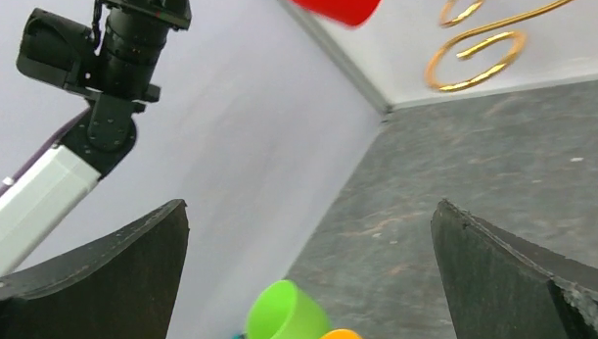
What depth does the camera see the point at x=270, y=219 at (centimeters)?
~92.5 cm
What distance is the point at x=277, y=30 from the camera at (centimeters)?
~91.2 cm
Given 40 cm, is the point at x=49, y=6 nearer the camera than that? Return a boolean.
false
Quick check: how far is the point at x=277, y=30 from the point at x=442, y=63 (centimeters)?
~35.5 cm
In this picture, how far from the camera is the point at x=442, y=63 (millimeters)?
~803 mm
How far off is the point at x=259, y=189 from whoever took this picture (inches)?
~35.8 in
